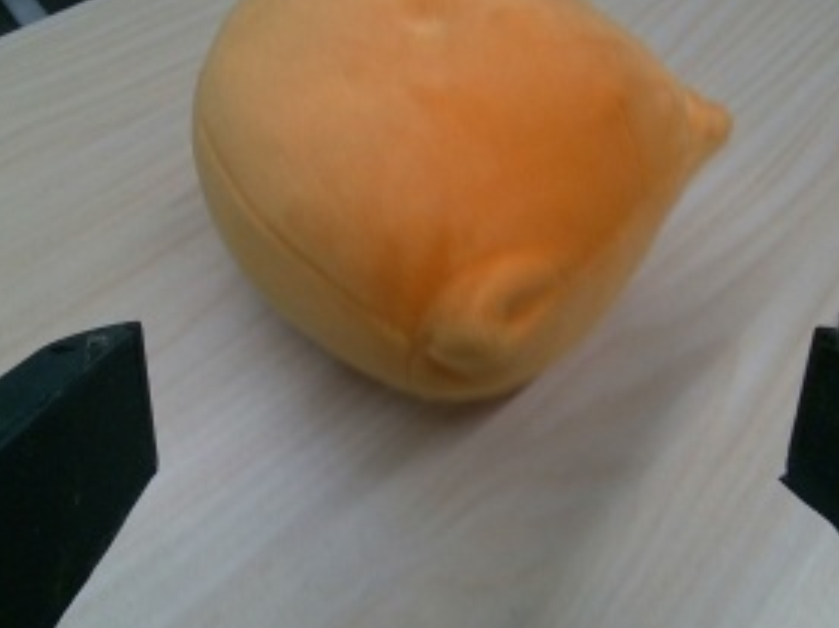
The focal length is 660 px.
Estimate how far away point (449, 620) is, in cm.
16.5
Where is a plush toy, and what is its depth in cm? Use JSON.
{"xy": [437, 163], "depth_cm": 13.8}
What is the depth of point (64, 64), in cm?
32.0
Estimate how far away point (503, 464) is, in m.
0.19
